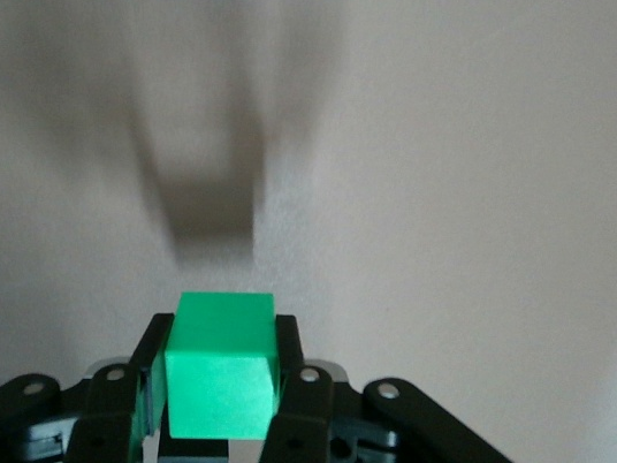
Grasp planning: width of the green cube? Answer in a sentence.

It's about 3 cm across.

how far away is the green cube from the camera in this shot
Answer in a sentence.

The camera is 13 cm from the green cube.

